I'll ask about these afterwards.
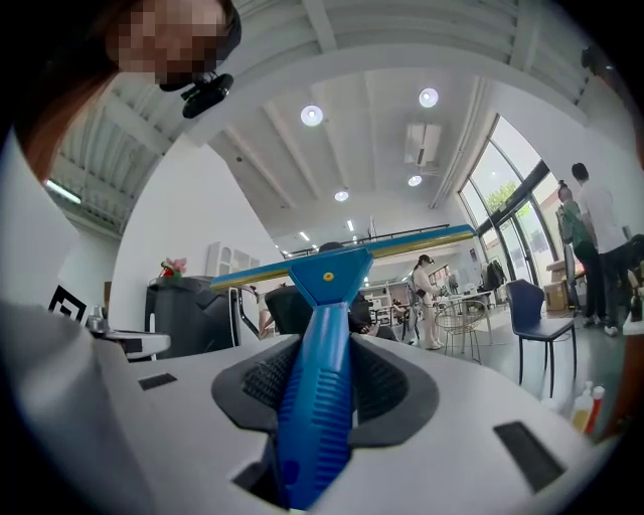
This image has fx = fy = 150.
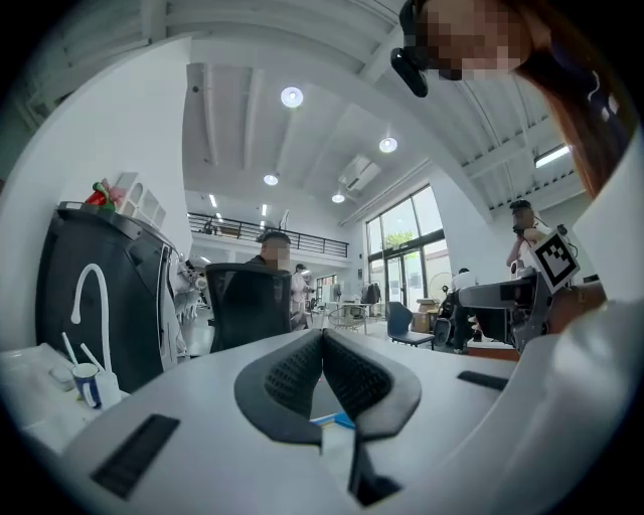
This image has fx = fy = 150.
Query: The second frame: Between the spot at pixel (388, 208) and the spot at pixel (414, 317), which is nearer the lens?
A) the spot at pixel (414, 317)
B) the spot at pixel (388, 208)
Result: A
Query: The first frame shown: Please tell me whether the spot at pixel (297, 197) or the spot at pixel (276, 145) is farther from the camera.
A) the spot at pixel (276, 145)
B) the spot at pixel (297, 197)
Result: B
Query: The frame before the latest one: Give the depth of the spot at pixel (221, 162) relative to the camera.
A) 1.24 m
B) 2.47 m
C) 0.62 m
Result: B
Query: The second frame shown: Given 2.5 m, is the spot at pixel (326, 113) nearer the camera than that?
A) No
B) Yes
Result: A
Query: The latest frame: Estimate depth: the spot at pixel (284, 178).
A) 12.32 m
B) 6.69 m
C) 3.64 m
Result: B
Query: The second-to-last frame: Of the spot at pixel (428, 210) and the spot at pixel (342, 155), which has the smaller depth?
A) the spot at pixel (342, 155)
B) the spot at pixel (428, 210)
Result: A
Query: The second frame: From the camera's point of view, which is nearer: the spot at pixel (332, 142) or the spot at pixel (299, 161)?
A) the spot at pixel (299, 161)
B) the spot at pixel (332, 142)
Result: B
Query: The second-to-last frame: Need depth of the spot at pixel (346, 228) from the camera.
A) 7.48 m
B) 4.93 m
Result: A
